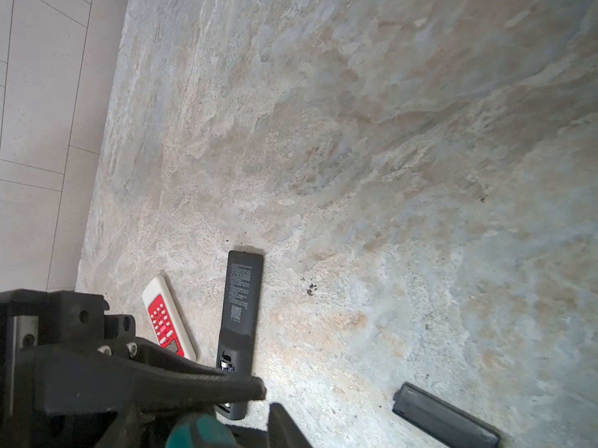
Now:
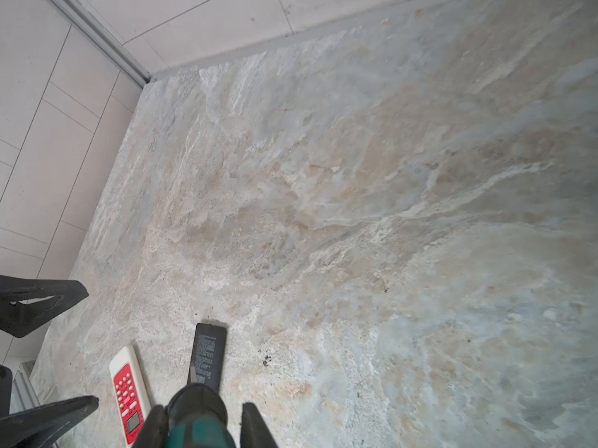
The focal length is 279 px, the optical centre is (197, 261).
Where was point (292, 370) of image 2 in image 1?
[343, 299]
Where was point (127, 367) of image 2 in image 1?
[159, 297]
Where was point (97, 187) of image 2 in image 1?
[103, 100]
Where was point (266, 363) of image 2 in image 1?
[311, 292]
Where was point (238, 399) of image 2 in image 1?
[279, 329]
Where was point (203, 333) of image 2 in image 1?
[237, 262]
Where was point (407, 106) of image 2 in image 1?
out of view
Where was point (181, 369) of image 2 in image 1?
[215, 298]
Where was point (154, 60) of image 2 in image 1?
out of view
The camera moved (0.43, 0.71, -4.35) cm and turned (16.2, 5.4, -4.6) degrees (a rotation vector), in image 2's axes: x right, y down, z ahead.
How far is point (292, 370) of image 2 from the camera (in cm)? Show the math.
Same point in image 1: (343, 299)
Lens distortion: small, but non-square pixels can throw off triangulation
Estimated depth ≈ 28.1 cm
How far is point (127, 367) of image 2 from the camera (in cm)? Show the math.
Same point in image 1: (159, 297)
Lens distortion: small, but non-square pixels can throw off triangulation
Estimated depth ≈ 41.9 cm
